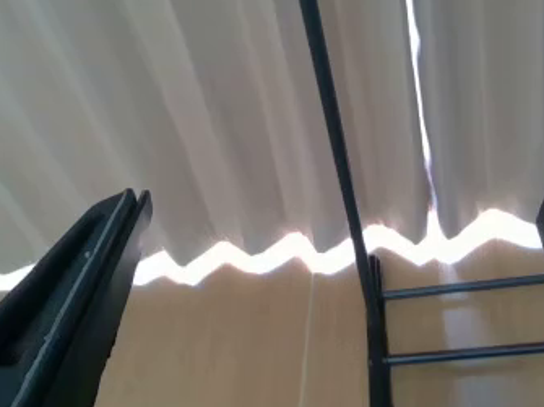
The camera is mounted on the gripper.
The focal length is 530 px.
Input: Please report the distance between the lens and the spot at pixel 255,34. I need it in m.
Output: Looks like 0.995 meters.
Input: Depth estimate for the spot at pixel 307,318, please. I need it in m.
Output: It's about 1.161 meters away.
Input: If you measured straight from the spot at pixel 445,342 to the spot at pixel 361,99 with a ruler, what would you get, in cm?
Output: 50.6 centimeters
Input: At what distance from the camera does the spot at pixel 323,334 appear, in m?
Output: It's roughly 1.113 meters from the lens.
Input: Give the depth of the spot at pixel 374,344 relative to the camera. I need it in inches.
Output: About 40.2 inches from the camera.
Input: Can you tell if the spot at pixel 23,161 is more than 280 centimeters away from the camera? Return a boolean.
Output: false
